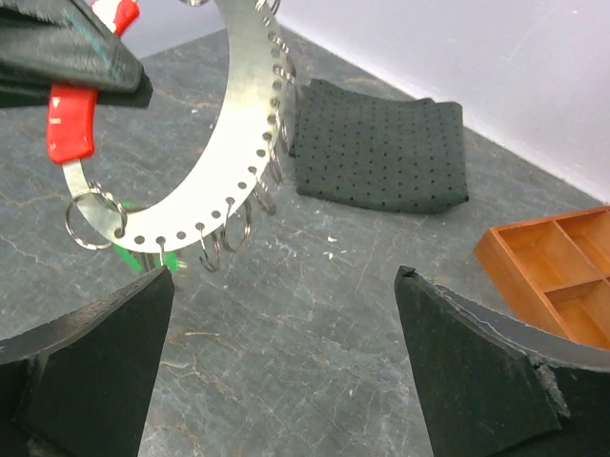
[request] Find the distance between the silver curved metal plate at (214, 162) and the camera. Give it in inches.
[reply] 6.6 inches
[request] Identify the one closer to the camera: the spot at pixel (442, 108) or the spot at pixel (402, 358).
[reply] the spot at pixel (402, 358)
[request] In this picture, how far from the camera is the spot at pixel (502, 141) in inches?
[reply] 26.7 inches
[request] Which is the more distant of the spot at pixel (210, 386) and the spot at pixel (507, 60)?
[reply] the spot at pixel (507, 60)
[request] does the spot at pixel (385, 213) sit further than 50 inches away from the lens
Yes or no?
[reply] no
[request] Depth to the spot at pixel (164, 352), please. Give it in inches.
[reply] 15.5 inches
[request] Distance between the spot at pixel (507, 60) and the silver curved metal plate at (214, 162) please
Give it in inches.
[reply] 24.3 inches
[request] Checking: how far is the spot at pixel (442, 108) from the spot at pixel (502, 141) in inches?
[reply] 4.7 inches
